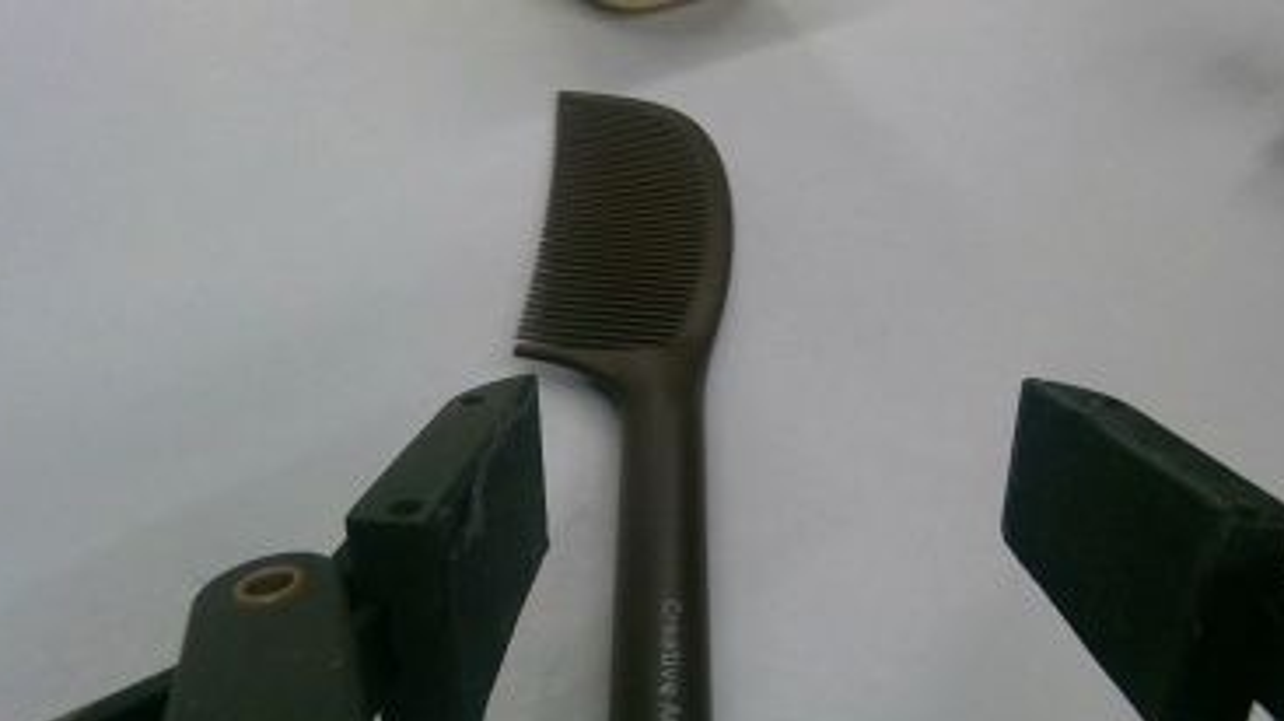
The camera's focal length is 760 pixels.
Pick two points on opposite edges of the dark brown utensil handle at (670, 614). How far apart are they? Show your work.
Physical span ≈ 1.7 cm
Opposite edges: (617, 614), (704, 614)
Span in pixels = 704 - 617 = 87 px
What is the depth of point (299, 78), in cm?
21.4
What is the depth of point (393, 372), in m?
0.173
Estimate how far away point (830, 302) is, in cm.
21.7
